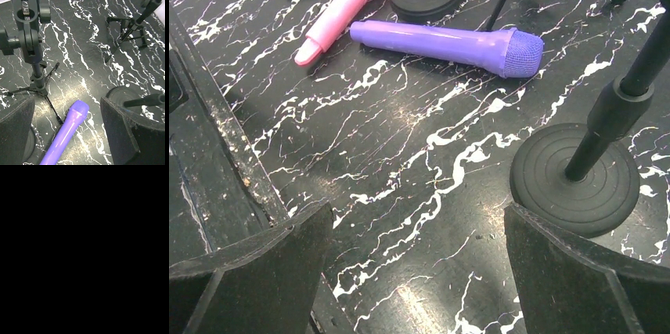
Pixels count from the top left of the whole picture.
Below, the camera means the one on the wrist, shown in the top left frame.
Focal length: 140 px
Q: What forward advance puts the fingertips level with the empty clip located at column 28, row 32?
A: Depth-wise, along the approach, the empty clip located at column 28, row 32 lies in front of the fingers by 2.3 cm.
Q: to reach the empty clip located at column 28, row 32 do the jaws go right?
A: no
